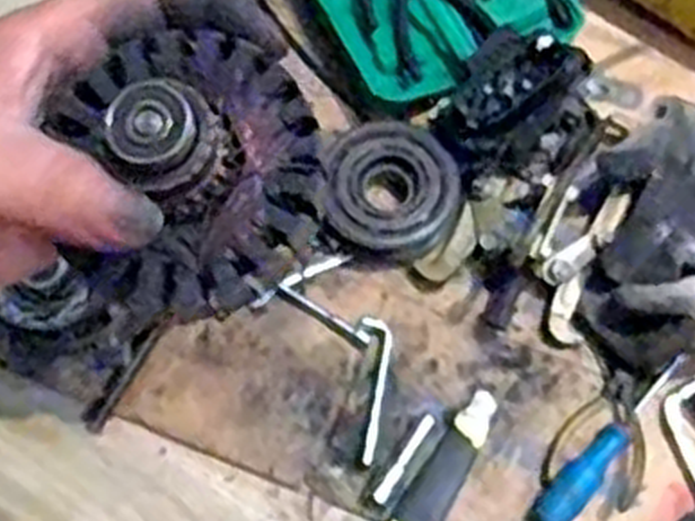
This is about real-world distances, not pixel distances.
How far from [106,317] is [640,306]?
401 millimetres

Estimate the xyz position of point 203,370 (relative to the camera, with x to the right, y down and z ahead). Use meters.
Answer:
(-0.114, 0.088, 0.841)

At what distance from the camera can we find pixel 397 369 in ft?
2.803

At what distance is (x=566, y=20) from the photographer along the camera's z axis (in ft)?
3.111

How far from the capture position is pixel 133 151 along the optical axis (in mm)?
264

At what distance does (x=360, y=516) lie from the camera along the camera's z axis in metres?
0.809

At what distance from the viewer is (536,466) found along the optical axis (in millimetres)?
820

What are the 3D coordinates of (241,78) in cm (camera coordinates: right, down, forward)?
(-3.0, -5.0, 29.7)

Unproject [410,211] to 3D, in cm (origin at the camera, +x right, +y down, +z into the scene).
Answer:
(4.9, -3.9, 85.5)

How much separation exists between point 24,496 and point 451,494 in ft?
1.067

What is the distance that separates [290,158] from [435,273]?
580mm

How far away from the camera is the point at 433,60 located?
91.5 centimetres

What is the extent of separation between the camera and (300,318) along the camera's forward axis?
0.861 m

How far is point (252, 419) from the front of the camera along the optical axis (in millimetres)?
830

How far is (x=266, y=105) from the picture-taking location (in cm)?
29.2
